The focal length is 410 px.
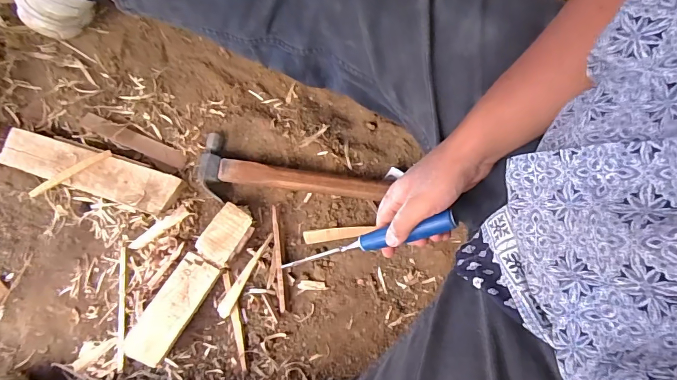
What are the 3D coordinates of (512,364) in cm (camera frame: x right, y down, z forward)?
(14.0, 14.0, 32.6)

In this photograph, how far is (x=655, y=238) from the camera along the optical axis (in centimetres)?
21.3

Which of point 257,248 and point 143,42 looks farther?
point 143,42

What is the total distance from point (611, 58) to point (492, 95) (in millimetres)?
108

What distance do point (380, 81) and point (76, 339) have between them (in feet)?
1.74

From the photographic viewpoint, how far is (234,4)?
0.46 metres

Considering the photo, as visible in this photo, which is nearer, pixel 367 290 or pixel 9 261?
pixel 367 290

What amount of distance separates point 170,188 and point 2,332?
0.33 metres

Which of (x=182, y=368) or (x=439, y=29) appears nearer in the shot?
(x=439, y=29)

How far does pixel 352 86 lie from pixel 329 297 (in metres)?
0.26

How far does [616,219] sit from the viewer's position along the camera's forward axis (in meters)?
0.24

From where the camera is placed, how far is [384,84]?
0.45 m

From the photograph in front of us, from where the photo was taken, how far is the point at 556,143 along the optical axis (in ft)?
1.06

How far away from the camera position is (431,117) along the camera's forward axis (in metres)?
0.43

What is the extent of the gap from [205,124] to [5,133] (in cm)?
27.8

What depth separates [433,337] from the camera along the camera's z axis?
1.223 ft

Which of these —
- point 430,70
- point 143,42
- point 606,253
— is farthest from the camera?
point 143,42

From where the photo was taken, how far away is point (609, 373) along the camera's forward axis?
0.701 ft

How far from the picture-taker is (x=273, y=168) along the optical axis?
54.4cm

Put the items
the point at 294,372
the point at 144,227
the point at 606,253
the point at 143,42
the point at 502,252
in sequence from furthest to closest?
1. the point at 143,42
2. the point at 144,227
3. the point at 294,372
4. the point at 502,252
5. the point at 606,253

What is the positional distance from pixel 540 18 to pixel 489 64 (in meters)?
0.06

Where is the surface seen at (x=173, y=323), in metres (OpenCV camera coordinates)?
(-0.204, 0.166, 0.503)

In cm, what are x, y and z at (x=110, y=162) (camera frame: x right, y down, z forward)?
(-30.6, -3.7, 54.6)
